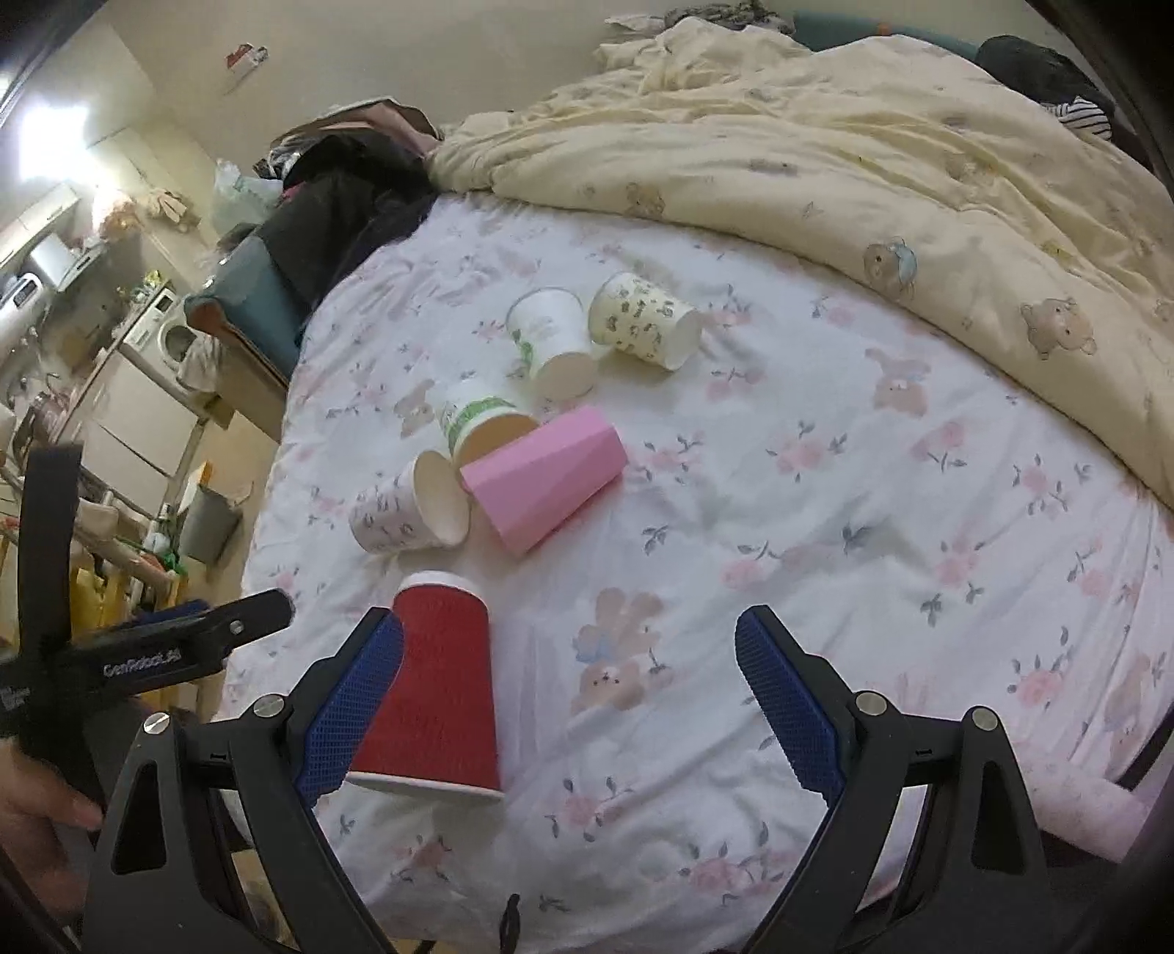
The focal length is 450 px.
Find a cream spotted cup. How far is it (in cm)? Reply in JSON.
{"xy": [646, 319], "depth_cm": 31.4}
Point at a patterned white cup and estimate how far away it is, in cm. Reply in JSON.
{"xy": [407, 514], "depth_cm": 28.2}
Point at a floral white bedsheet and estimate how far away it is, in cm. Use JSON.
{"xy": [844, 514], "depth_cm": 23.0}
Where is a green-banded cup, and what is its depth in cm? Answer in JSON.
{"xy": [480, 422], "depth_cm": 28.7}
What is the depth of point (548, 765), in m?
0.215
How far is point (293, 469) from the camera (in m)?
0.434
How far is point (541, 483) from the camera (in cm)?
26.8
